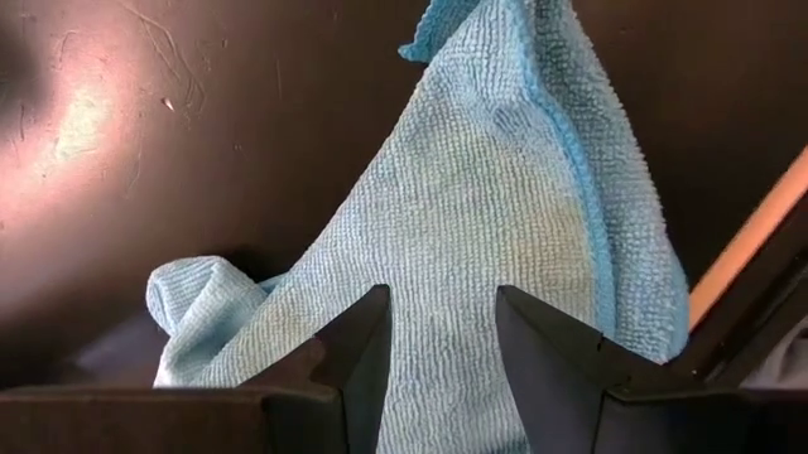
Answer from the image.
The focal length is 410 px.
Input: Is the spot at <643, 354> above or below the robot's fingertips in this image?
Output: Below
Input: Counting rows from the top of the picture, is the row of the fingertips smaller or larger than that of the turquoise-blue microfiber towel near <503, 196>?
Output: Larger
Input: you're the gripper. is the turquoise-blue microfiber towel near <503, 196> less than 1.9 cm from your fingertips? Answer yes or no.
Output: No
